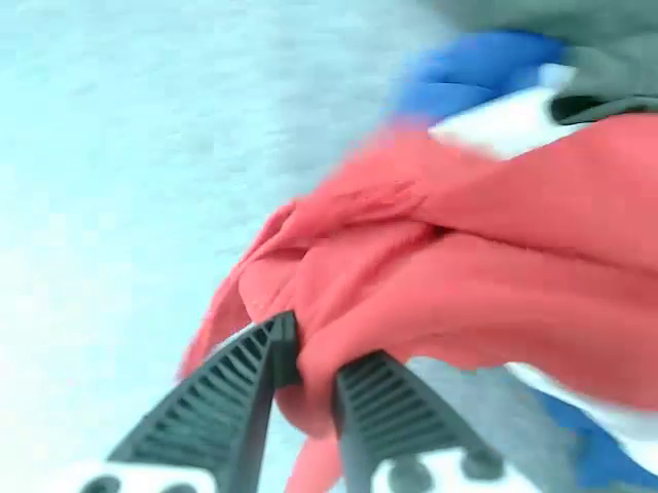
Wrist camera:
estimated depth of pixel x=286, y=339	12 cm
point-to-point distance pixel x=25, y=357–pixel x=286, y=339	31 cm
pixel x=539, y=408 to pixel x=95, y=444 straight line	29 cm
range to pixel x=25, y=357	34 cm
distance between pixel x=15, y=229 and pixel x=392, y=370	35 cm
